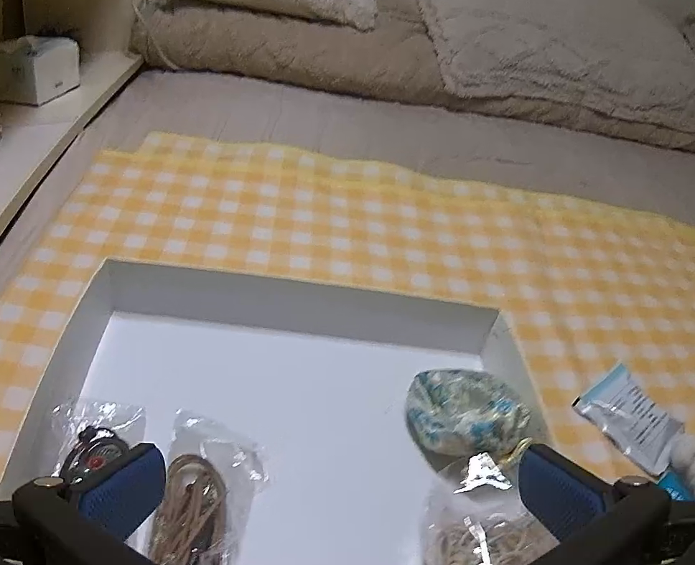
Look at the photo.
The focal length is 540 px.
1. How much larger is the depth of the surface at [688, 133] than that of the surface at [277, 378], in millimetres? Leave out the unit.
567
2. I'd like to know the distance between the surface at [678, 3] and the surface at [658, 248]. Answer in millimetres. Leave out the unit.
1001
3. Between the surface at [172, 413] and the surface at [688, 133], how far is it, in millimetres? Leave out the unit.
1125
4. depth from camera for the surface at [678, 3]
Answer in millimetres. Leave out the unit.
1116
